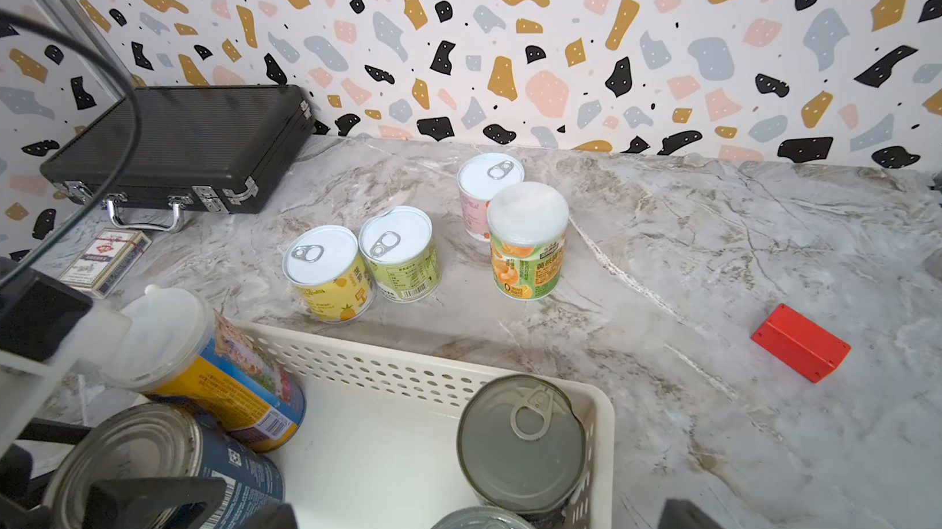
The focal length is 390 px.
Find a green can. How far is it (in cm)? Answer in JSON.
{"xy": [400, 252], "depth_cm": 37.9}
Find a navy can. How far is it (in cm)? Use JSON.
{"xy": [134, 465], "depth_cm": 23.1}
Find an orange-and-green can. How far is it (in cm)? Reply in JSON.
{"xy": [528, 240], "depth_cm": 34.2}
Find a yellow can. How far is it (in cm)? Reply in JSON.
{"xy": [324, 269], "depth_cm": 37.3}
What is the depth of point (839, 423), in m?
0.31
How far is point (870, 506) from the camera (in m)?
0.28
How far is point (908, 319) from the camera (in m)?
0.36
